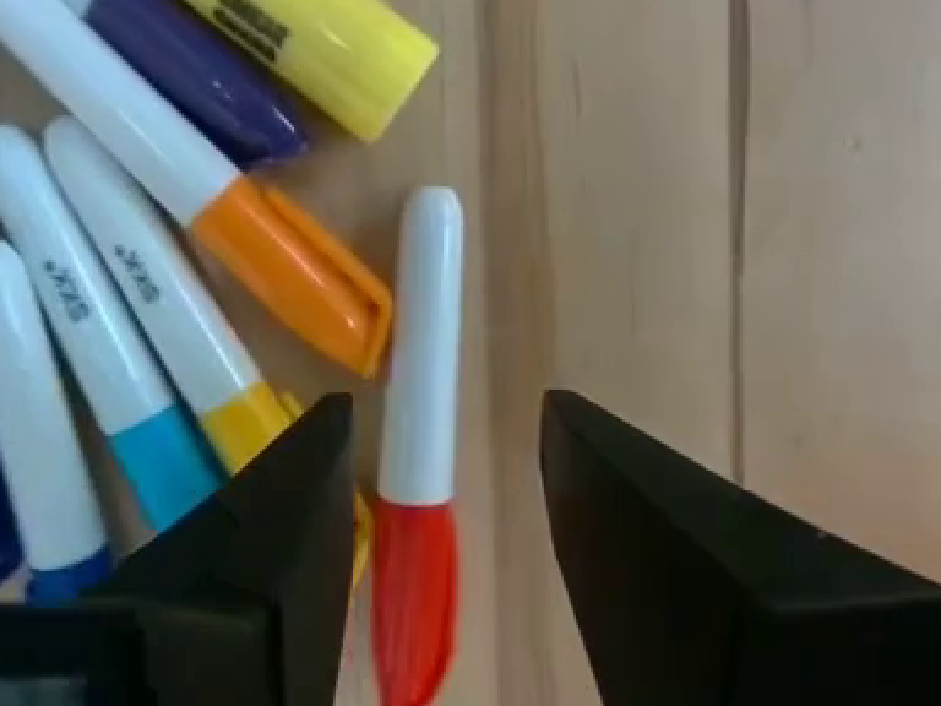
If a robot told to pick up whichever of the purple highlighter at (204, 74) or the red-capped marker at (417, 533) is on the right grabbed the wrong one, which did it grab?
(A) the red-capped marker
(B) the purple highlighter

B

To shift the view from the purple highlighter at (204, 74) toward the red-capped marker at (417, 533), should the camera pan right or left?
(A) left
(B) right

B

With scissors working up from the picture's bottom, which of the orange cap at (297, 268) or the red-capped marker at (417, 533) do they reach first?
(A) the red-capped marker
(B) the orange cap

A

Scrolling through this picture from its lower end, which of the orange cap at (297, 268) or the purple highlighter at (204, 74) do you come across first?
(A) the orange cap
(B) the purple highlighter

A

To put the orange cap at (297, 268) dead centre, is aiming the camera a bit more to the left the correct fix?
(A) yes
(B) no

A

